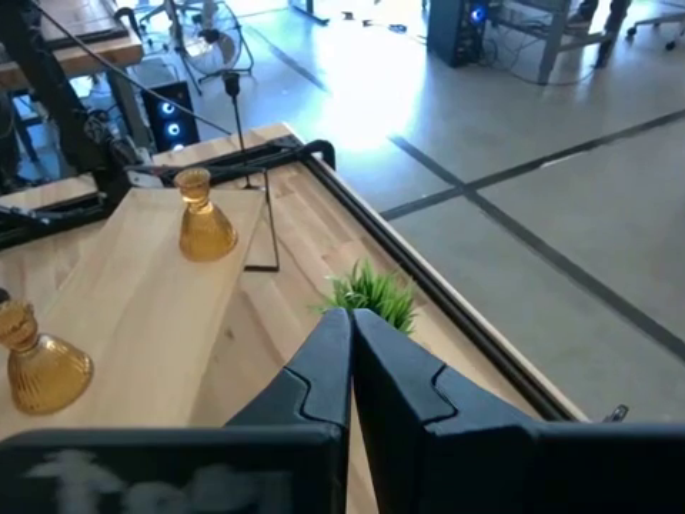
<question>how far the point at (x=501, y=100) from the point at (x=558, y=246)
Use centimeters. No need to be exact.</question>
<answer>From the point at (x=501, y=100) to the point at (x=558, y=246) it is 148 cm.</answer>
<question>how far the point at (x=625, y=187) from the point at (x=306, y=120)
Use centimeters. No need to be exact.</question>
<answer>From the point at (x=625, y=187) to the point at (x=306, y=120) it is 185 cm.</answer>
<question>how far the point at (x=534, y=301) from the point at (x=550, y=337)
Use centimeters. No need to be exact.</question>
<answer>From the point at (x=534, y=301) to the point at (x=550, y=337) it is 17 cm.</answer>
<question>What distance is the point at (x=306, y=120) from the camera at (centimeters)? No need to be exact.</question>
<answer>The distance from the camera to the point at (x=306, y=120) is 302 cm.</answer>
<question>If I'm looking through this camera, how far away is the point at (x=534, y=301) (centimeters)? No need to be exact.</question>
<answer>The z-distance from the camera to the point at (x=534, y=301) is 185 cm.</answer>
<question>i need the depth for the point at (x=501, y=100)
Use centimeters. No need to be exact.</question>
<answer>The point at (x=501, y=100) is at a depth of 318 cm.</answer>
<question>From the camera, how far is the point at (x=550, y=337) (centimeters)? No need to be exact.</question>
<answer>The point at (x=550, y=337) sits 173 cm from the camera.</answer>
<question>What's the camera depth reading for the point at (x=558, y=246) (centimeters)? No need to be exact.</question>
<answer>The point at (x=558, y=246) lies at roughly 210 cm from the camera.</answer>
